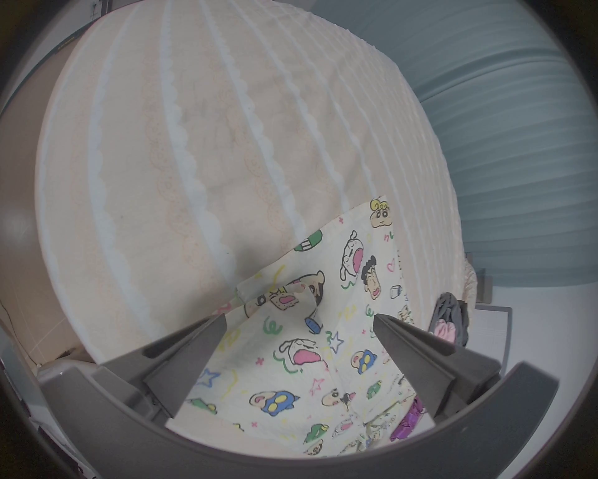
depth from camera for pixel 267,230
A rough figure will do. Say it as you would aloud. Fourteen centimetres.
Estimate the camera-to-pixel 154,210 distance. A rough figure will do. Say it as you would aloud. Ten centimetres.
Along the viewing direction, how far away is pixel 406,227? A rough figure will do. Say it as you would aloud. Twenty-nine centimetres.
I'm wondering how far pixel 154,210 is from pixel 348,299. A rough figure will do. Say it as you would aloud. Twenty-one centimetres.
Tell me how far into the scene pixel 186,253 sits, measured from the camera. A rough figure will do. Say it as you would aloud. Eleven centimetres.
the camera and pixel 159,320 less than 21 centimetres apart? Yes.
